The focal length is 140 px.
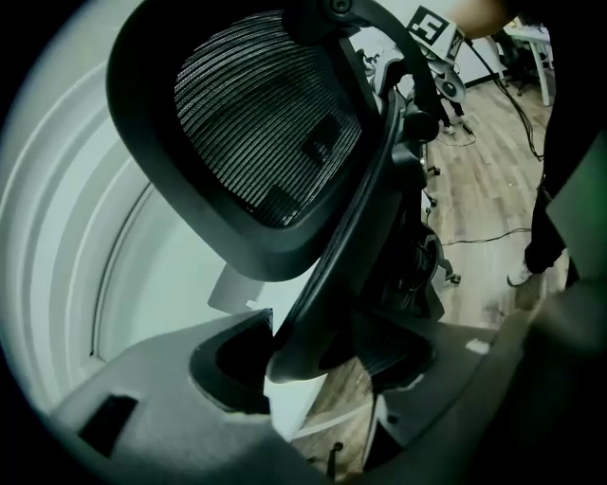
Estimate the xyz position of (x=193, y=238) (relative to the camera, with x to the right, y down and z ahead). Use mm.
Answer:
(-741, -20, 798)

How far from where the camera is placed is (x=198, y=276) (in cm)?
79.5

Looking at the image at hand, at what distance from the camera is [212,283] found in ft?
2.746

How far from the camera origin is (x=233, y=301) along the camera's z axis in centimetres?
66.9

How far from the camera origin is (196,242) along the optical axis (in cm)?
81.0

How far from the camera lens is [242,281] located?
27.75 inches

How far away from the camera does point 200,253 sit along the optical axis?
2.682 ft

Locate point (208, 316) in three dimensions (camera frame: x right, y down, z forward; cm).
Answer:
(-65.7, 50.9, 78.7)

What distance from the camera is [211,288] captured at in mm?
826

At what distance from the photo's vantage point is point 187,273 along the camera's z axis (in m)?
0.757

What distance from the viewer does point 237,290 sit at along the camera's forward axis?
687mm

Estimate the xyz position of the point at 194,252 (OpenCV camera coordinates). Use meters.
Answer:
(-0.726, 0.073, 0.798)
